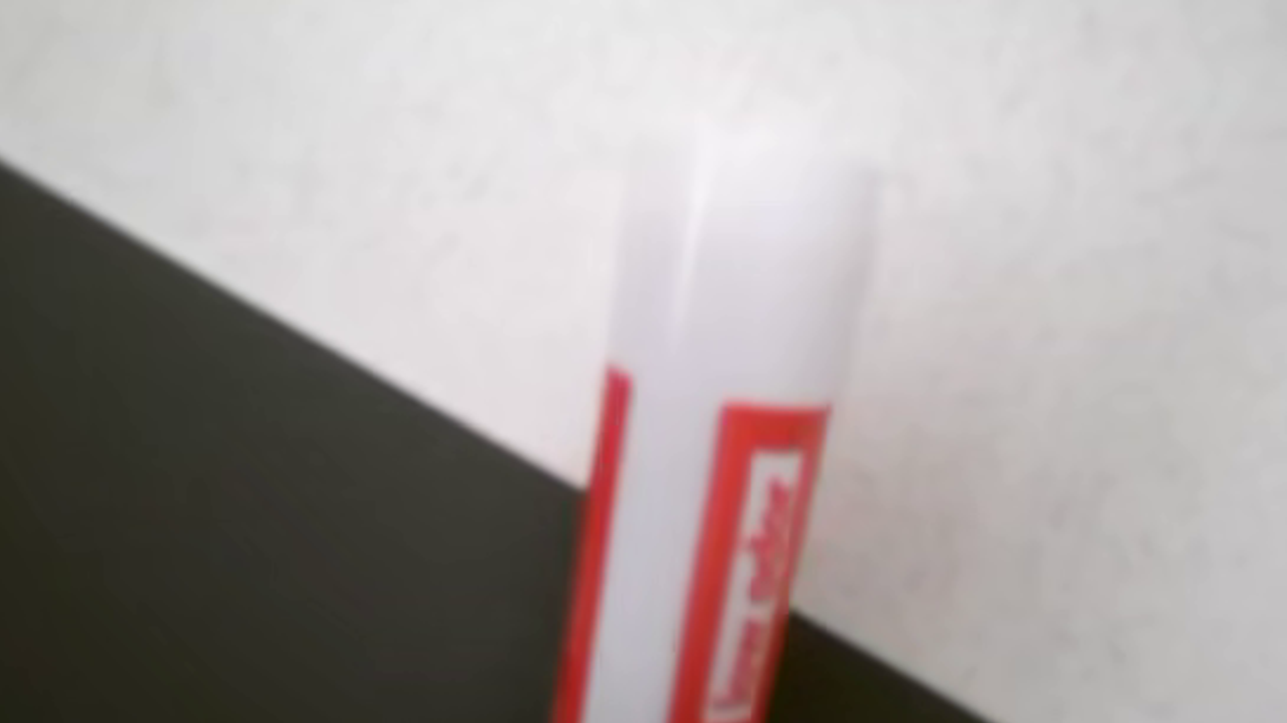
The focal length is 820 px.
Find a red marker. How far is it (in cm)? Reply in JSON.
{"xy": [747, 228], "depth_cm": 4.4}
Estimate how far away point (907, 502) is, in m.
0.07
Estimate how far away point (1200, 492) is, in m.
0.07
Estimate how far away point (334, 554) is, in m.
0.07
